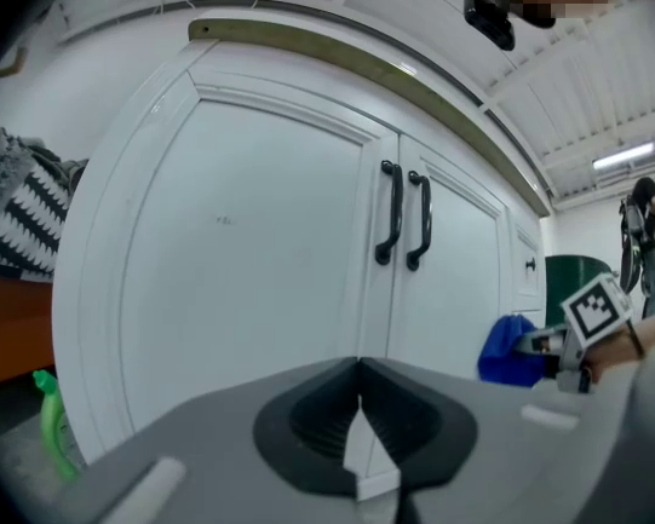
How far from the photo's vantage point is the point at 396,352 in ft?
0.540

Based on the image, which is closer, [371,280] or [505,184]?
[371,280]

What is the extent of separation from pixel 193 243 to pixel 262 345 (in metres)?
0.097

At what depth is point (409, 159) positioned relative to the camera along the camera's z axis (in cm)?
20.3

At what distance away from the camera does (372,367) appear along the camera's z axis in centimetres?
8.8

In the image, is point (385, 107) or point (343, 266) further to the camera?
point (385, 107)

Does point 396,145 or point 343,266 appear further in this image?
point 396,145

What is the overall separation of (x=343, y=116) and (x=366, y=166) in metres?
0.073

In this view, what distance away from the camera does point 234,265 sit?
139 mm

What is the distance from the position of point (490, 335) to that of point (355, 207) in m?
0.295

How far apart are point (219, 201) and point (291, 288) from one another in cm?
9.4

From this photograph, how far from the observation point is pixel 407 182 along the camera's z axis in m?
0.194

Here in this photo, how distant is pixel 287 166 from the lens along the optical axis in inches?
6.40

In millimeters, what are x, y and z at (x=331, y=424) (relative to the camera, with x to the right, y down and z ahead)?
(-1, 80, 72)

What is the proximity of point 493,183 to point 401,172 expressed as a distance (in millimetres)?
295

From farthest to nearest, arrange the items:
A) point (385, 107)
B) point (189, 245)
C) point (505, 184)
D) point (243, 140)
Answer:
point (505, 184)
point (385, 107)
point (243, 140)
point (189, 245)

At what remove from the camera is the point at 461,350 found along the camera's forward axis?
0.193 meters

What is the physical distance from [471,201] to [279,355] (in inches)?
13.50

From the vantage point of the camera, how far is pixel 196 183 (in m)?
0.137

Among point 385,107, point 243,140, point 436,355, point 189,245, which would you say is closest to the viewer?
point 189,245

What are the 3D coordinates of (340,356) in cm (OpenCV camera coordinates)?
(1.0, 8.4, 15.1)

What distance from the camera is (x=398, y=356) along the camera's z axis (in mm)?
165

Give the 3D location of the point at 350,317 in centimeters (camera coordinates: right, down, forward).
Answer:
(2.0, 5.0, 15.8)
